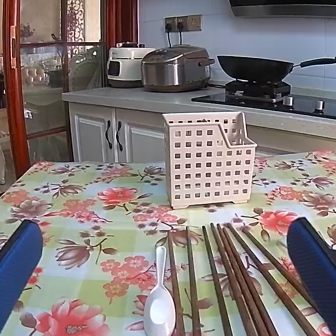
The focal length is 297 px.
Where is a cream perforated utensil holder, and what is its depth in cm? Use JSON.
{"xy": [207, 162], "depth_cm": 46.8}
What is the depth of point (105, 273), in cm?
32.8
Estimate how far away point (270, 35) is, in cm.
130.3
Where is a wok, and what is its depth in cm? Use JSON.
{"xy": [255, 66], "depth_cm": 99.9}
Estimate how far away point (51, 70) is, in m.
1.57
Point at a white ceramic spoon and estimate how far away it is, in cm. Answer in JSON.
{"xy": [160, 308], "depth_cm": 25.6}
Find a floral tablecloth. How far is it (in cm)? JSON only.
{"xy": [90, 207], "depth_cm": 49.3}
